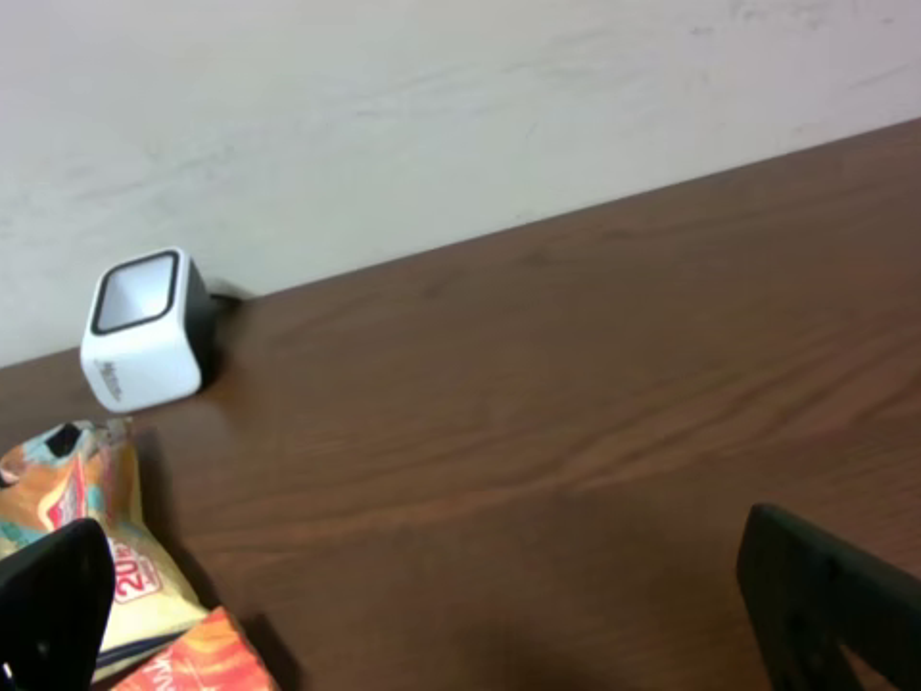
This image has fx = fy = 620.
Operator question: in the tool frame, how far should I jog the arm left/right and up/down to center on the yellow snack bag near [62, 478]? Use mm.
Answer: left by 211, then down by 157
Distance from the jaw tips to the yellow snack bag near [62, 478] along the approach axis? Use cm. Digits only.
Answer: 22.9
